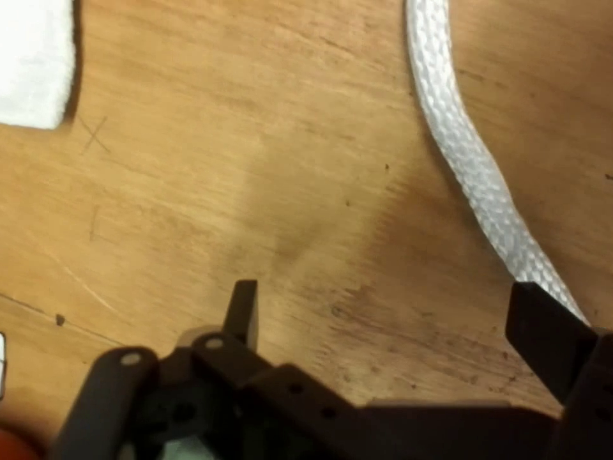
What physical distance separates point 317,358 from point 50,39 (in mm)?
165

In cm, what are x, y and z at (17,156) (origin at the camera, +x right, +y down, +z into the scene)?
(-12.2, -3.1, 19.6)

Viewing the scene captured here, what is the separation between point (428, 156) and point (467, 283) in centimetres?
5.3

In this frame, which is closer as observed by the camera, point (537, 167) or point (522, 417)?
point (522, 417)

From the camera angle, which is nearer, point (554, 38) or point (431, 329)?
point (554, 38)

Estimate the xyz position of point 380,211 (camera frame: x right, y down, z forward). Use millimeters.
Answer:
(28, -7, 181)

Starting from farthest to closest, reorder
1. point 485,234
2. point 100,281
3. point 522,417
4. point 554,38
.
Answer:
1. point 100,281
2. point 485,234
3. point 554,38
4. point 522,417

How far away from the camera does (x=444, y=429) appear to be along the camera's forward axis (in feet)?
0.294

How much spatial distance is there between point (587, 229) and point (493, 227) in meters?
0.034

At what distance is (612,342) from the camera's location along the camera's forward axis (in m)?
0.118

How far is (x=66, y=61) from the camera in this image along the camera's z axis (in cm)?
17.3

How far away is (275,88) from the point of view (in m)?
0.172

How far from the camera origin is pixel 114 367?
0.103 meters

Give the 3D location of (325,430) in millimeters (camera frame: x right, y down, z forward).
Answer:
(3, 34, 80)

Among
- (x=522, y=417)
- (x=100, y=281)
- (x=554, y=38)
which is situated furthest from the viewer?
(x=100, y=281)

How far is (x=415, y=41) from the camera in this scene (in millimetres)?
157

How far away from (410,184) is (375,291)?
4.6 centimetres

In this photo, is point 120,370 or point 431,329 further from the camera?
point 431,329

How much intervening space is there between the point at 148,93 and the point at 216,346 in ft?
0.367

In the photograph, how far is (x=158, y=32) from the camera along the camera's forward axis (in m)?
0.172

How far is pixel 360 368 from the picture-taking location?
0.204 meters

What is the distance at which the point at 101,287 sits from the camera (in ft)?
0.690

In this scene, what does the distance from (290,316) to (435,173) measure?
84 mm
